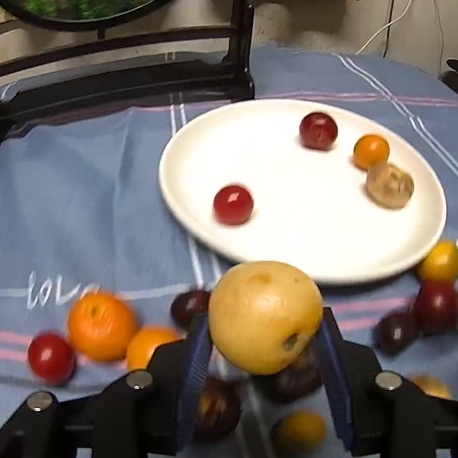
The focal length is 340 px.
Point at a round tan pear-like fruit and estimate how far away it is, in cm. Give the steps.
Location: (267, 308)
Edge pixels: (229, 361), (295, 267)
Size in pixels = sqrt((295 - 229)^2 + (361 - 267)^2) = 115 px
Physical size ≈ 3.7 cm
Depth = focal length * physical size / size in pixels = 340 * 3.7 / 115 = 10.9 cm
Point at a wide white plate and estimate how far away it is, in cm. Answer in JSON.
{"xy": [313, 220], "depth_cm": 28.5}
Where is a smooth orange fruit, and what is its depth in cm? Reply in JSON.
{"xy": [103, 325], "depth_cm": 17.5}
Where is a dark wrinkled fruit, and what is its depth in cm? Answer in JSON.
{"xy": [396, 330], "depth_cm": 19.8}
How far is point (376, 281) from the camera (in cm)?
24.8
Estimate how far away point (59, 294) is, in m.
0.208
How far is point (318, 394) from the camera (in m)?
0.188
